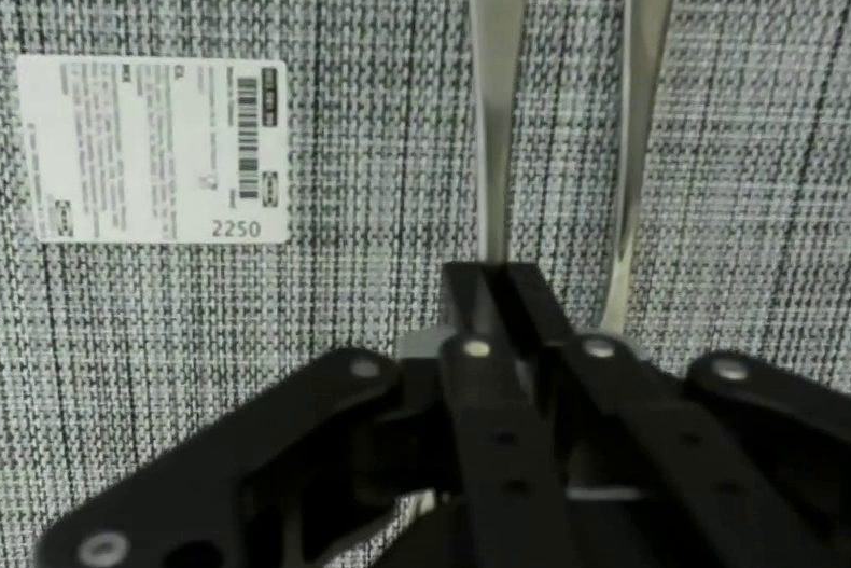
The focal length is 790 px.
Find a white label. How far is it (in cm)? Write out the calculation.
Pixel: (153, 150)
Edges: (25, 149), (290, 149)
Size in pixels = 290 − 25 = 265 px
Physical size ≈ 6.2 cm
Depth = focal length × physical size / size in pixels = 790 × 6.2 / 265 = 18.5 cm
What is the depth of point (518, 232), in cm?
19.9
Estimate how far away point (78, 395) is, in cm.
20.7
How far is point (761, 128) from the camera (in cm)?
19.4
